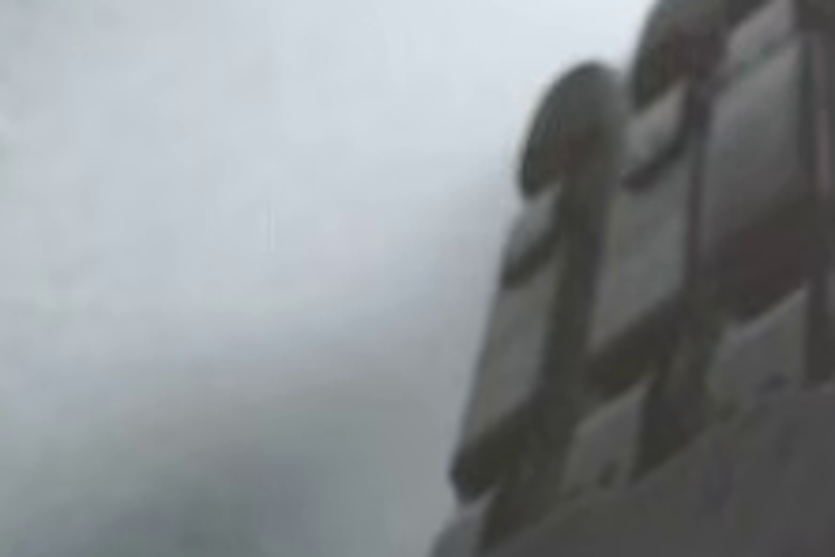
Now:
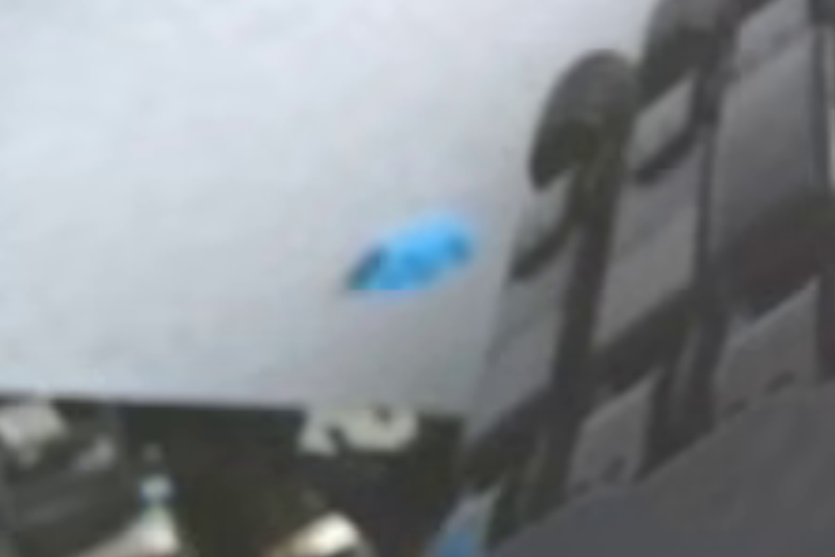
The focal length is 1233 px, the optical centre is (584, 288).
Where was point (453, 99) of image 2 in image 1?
[166, 499]
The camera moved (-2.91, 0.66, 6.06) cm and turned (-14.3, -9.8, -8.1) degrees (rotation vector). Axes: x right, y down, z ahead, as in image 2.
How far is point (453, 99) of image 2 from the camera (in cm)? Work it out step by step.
Same point in image 1: (166, 499)
Lens distortion: small
With the camera's turn undone = (166, 499) rotated by (14.3, 9.8, 8.1) degrees = (390, 143)
Disparity in x = 390 - 453 = -63 px
Pixels from centre = 390 - 584 = -194 px
Depth = (focal length * move right - pixels from centre * move ahead) / disparity = (1233 * (-2.91) - (-194) * 6.06) / (-63) = (-3588.03 - (-1175.64)) / (-63) = -2412.39 / (-63) = 38.3 cm
